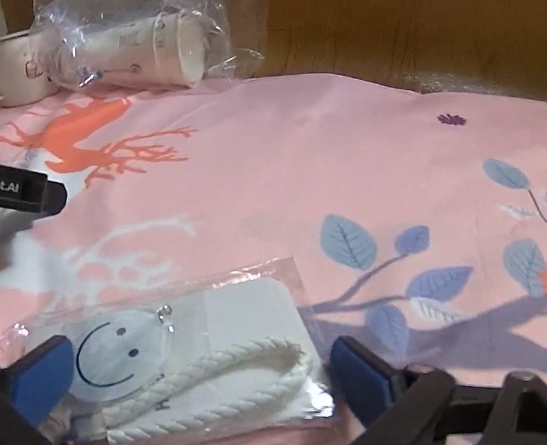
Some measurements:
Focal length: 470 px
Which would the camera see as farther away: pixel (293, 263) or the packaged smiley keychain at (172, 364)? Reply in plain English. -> In this photo, of pixel (293, 263) and the packaged smiley keychain at (172, 364), the more distant one is pixel (293, 263).
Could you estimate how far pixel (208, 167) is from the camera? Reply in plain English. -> The depth of pixel (208, 167) is 295 mm.
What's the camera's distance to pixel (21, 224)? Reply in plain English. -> The distance between the lens and pixel (21, 224) is 240 mm.
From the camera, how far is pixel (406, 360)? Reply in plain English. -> The range from the camera to pixel (406, 360) is 157 mm.
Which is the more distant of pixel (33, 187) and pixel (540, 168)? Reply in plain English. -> As for pixel (33, 187) and pixel (540, 168), the farther away is pixel (540, 168).
